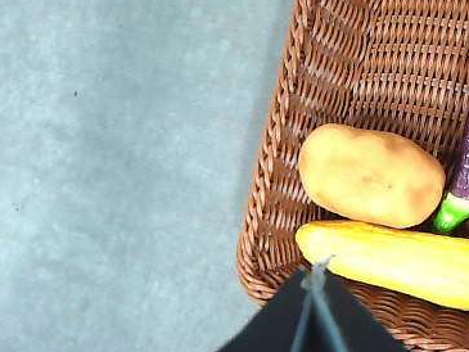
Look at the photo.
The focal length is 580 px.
If detections are sorted by top-left-origin y in ascending order, which comes first, the potato or the yellow bumpy corn cob?
a) the potato
b) the yellow bumpy corn cob
a
After mirroring the image left-to-right, which would appear higher, the potato or the yellow bumpy corn cob?
a) the yellow bumpy corn cob
b) the potato
b
Does the potato appear somewhere other than left of the photo's centre?
a) yes
b) no
a
The potato would linger in the frame longest under a pan in which direction, right or left?
a) right
b) left
a
